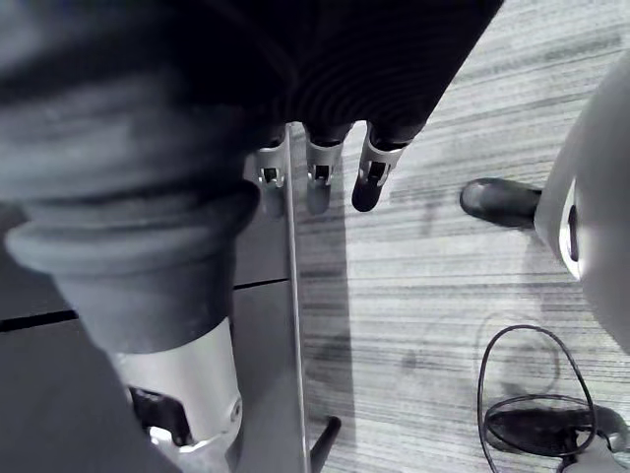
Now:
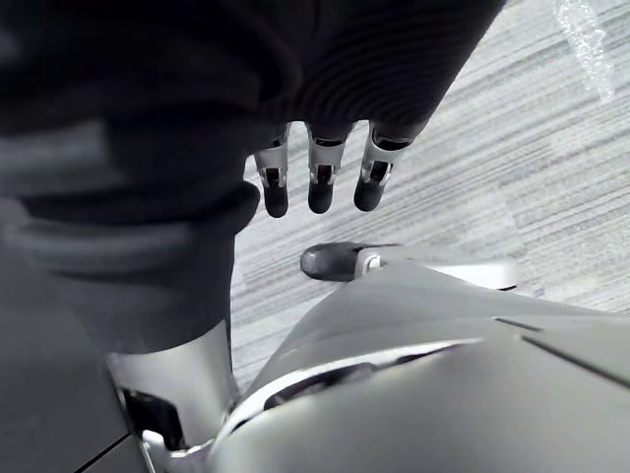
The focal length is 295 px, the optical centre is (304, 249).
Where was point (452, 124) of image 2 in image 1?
out of view
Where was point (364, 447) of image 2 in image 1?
out of view
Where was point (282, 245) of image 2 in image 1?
[443, 173]
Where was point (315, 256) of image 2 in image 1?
[483, 189]
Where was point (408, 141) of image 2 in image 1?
on the gripper
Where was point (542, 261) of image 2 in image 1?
out of view
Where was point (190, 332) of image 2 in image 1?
on the gripper
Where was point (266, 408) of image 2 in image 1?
out of view
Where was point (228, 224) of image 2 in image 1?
on the gripper
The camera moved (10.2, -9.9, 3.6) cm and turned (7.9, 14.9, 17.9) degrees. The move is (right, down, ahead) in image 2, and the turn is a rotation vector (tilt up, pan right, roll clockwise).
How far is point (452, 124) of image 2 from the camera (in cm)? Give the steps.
Match in image 1: out of view, so can't triangulate
Depth by eye ≈ 47.6 cm
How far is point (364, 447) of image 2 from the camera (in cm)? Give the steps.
Match in image 1: out of view, so can't triangulate
Depth by eye ≈ 6.1 cm
